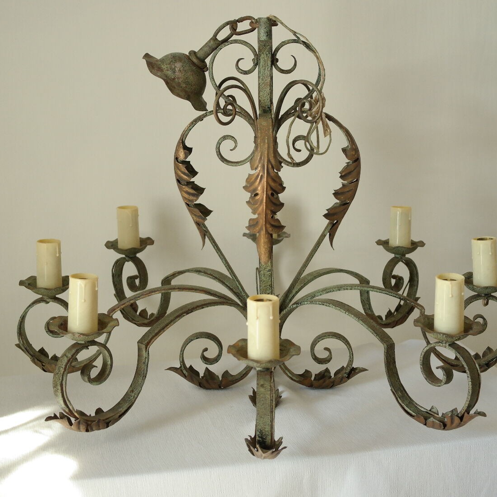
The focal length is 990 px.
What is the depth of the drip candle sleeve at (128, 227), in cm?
138.9
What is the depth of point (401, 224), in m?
1.374
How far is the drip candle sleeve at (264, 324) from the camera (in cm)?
94.9
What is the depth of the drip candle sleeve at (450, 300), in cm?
102.4
